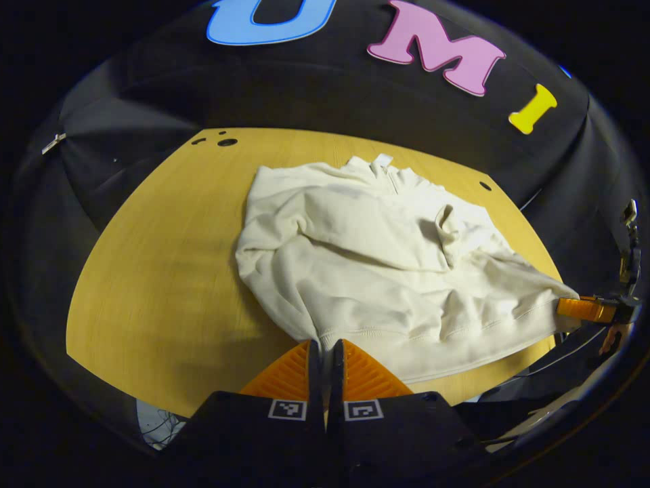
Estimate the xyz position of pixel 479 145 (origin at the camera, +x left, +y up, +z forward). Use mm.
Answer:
(-512, 376, 512)

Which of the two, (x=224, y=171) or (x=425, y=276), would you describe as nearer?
(x=425, y=276)

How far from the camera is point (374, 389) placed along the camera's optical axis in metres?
0.080

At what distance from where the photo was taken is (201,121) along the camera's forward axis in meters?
0.470

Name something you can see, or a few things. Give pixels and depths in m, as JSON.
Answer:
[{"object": "hem", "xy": [368, 334], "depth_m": 0.169}, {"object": "yellow table", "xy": [164, 270], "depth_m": 0.234}]

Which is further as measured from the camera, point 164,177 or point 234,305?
point 164,177

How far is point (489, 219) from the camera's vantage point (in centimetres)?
39.7

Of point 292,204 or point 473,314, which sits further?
point 292,204

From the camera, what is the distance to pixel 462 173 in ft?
1.928

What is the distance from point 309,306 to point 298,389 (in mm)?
106

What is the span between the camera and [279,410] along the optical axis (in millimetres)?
59

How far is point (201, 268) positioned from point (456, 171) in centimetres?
73.8

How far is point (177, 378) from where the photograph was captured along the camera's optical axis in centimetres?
14.9

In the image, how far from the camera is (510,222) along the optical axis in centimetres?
46.7

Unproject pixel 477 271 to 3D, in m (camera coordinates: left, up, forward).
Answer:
(-0.244, -0.048, 0.284)

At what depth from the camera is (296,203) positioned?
27.5 cm

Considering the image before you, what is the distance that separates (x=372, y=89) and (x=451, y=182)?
36.4 centimetres

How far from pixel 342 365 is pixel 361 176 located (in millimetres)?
404
